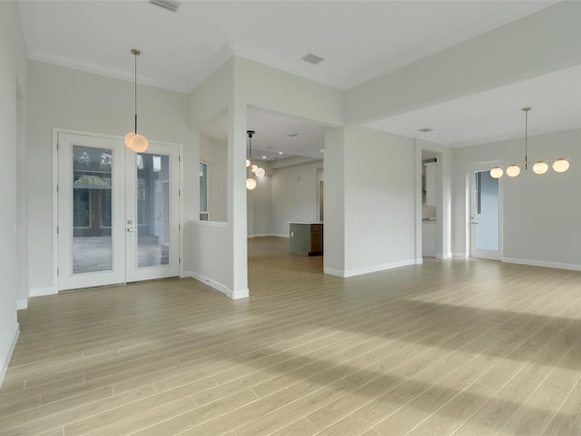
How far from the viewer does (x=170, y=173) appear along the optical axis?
5627 millimetres

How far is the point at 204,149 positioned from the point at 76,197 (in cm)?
364

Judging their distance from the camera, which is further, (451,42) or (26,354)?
(451,42)

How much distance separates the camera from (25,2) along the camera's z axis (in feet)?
11.2

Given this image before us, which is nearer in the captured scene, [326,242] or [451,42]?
[451,42]

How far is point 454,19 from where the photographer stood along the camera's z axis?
372cm

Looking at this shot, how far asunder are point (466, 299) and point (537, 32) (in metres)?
3.30

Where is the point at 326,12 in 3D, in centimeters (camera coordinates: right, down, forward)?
(41, -231, 360)

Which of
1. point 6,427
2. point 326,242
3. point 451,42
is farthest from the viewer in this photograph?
point 326,242

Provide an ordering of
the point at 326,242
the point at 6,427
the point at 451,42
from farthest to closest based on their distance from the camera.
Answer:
the point at 326,242 > the point at 451,42 > the point at 6,427

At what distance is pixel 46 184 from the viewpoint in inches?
180

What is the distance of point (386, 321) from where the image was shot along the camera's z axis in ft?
11.7

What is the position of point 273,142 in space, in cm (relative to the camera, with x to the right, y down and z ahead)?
(-47, -212, 897)

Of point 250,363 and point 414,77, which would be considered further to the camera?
point 414,77

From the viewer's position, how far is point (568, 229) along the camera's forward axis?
269 inches

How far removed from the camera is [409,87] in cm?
471

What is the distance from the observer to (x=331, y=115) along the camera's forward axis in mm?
5626

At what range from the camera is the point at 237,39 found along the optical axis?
163 inches

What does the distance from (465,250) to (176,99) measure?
25.8ft

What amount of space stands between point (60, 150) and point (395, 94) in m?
5.09

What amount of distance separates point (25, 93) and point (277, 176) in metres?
10.9

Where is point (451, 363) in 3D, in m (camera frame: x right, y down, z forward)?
(1.30, 1.18, 2.58)

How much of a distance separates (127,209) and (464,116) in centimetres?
637
